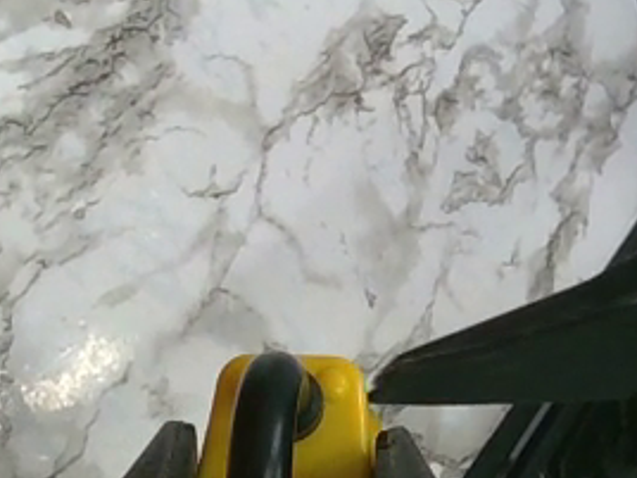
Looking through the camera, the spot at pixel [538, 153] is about 573mm away.
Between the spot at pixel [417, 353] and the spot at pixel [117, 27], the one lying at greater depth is the spot at pixel [117, 27].
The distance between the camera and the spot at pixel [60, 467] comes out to 306mm.
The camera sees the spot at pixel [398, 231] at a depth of 460mm.
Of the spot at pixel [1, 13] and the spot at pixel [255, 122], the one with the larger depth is the spot at pixel [255, 122].
